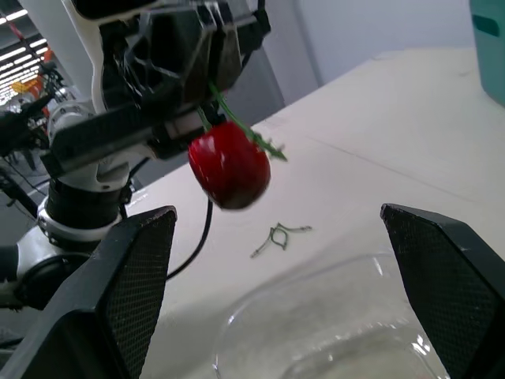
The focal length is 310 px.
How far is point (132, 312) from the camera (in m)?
0.067
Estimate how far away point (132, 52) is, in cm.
12.3
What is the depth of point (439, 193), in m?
0.330
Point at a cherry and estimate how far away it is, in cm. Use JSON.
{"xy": [228, 170], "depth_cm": 10.4}
